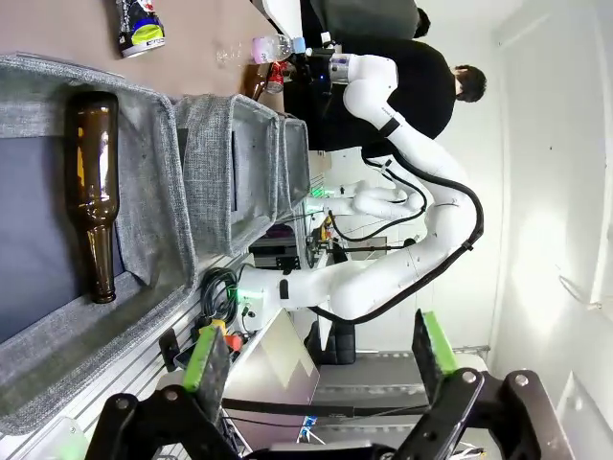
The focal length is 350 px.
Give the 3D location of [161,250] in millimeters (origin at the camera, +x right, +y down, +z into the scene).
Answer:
(-171, 18, 385)

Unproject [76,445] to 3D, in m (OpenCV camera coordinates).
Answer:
(-0.338, 0.307, 0.359)

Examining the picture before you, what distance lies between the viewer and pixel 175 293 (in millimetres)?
352

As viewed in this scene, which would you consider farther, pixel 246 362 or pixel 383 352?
pixel 383 352

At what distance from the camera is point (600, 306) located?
1728mm

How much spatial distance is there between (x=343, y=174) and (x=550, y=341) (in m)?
2.757

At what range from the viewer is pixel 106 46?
0.309 metres

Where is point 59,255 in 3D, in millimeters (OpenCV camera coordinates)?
(-224, 18, 259)

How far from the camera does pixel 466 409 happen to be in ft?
0.260

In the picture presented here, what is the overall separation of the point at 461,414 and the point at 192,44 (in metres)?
0.607

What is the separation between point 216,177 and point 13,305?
28.0cm

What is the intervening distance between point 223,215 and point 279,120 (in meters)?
0.320

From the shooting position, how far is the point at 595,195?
178.9cm

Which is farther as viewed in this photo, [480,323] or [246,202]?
[480,323]

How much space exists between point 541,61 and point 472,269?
8.213 feet

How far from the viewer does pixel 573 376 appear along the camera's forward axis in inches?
78.65

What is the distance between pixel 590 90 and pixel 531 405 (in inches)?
104.07

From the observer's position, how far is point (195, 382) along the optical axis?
101mm

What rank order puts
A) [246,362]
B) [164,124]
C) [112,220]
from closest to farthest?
[112,220], [164,124], [246,362]

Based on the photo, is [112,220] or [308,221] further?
[308,221]

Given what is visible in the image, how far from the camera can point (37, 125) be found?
22.5cm

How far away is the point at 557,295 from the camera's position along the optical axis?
7.804 feet

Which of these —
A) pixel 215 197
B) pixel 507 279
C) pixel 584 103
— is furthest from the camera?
pixel 507 279
